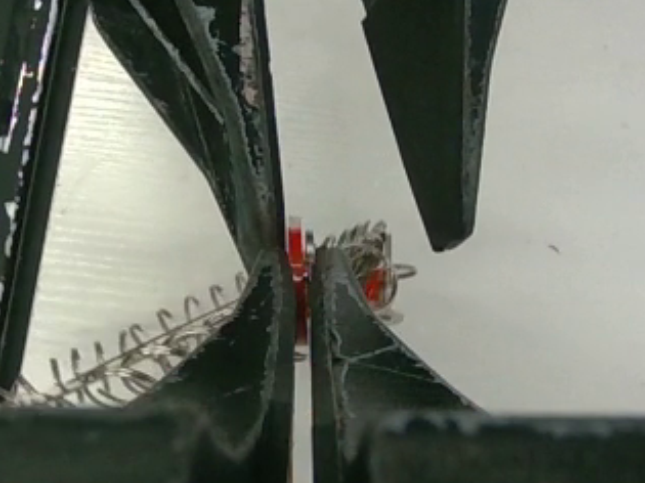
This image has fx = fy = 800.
Which one is deeper in the image, the point at 248,154 or the point at 78,82? Tell me briefly. Answer: The point at 78,82 lies farther out.
camera to the point at 336,336 distance pls
(Unit: inches) Round it. Tell me briefly. Answer: I'd estimate 4 inches.
Give an estimate of the distance between the point at 381,232 and the point at 336,336. (Unit: inches) Round it. Tell me briefly. Answer: It's about 11 inches.
The point at 381,232: less than 35 inches from camera? Answer: yes
